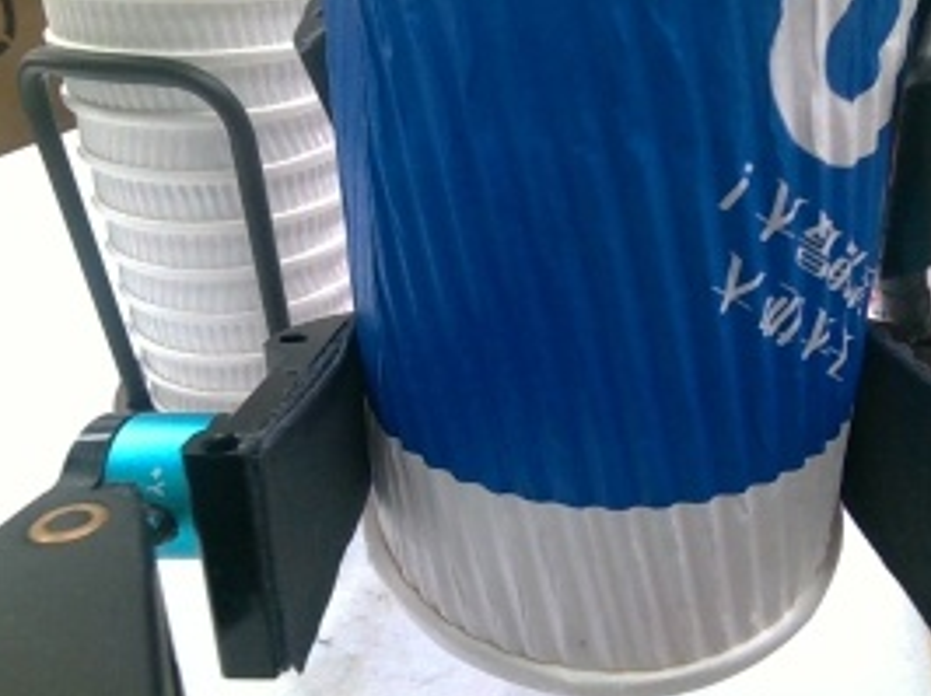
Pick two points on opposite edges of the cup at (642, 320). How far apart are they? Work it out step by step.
Real size ≈ 5.4 cm
Edges: (358, 320), (866, 320)
Apparent size = 866 - 358 = 508 px
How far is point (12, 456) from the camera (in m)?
0.249
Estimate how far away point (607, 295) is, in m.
0.068
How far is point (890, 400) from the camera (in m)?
0.089
